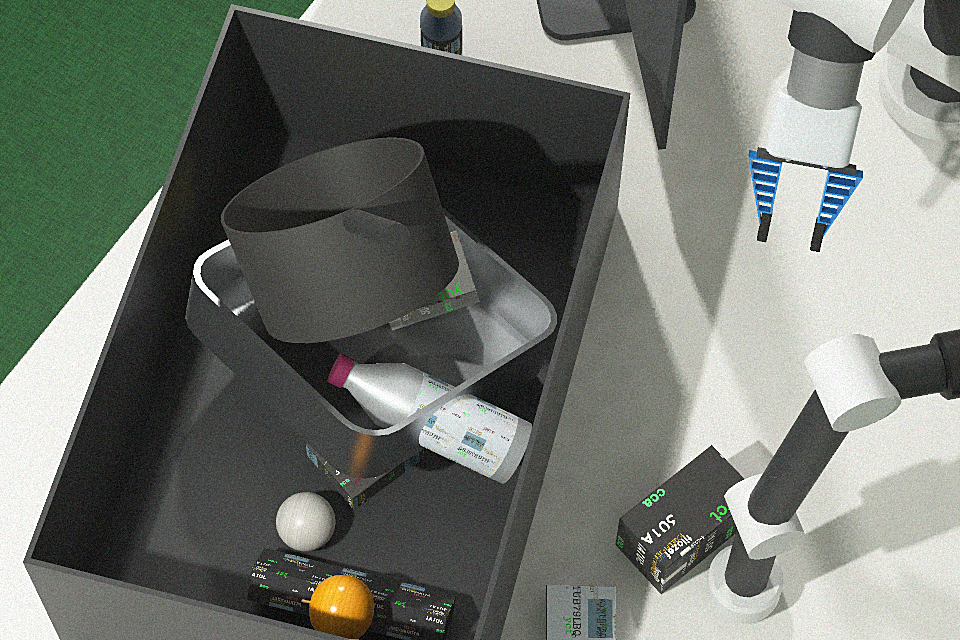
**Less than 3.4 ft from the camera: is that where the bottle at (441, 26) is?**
no

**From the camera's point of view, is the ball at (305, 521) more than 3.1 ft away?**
yes

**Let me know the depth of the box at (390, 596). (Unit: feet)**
7.2 ft

